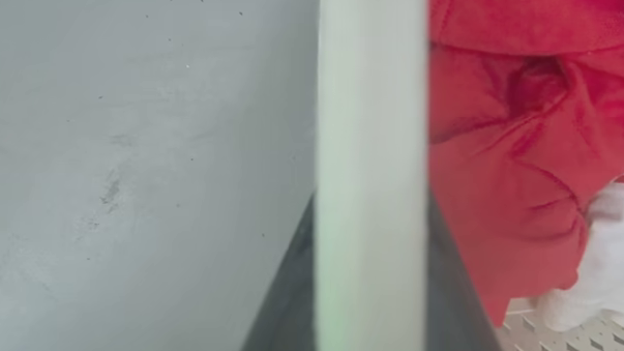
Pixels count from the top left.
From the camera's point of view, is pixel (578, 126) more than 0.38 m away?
no
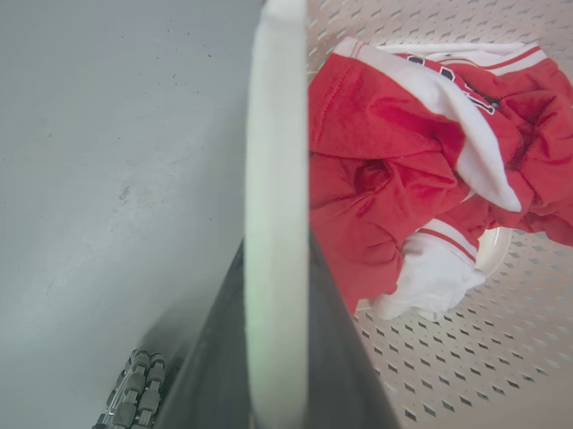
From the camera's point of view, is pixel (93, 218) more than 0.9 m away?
no
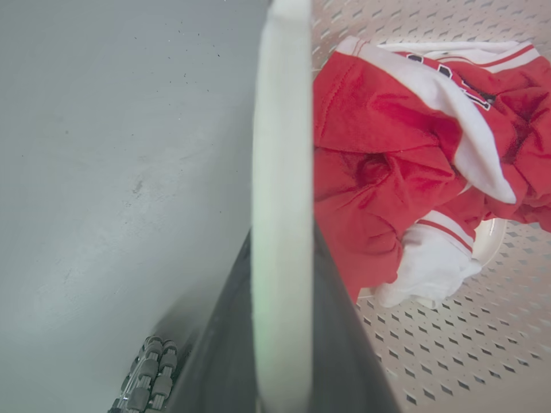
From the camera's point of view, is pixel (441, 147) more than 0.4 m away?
no
